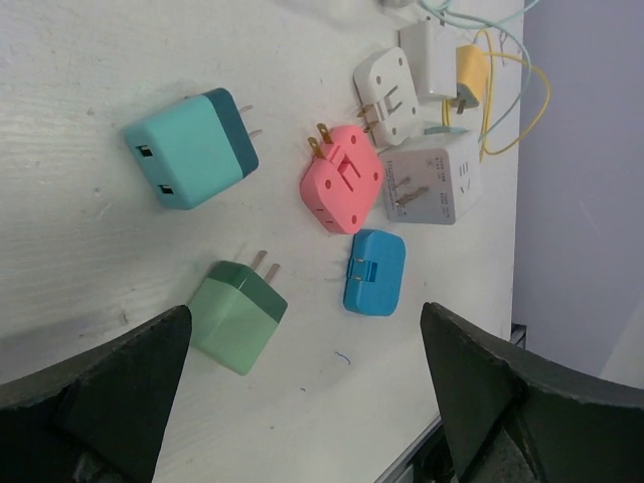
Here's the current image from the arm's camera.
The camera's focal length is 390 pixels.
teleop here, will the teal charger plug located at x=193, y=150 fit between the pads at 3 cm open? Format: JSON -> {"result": false}
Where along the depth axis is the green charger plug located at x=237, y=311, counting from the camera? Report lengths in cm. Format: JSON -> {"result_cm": 18.7}
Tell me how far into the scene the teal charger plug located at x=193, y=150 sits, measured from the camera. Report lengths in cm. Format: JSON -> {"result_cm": 16.5}
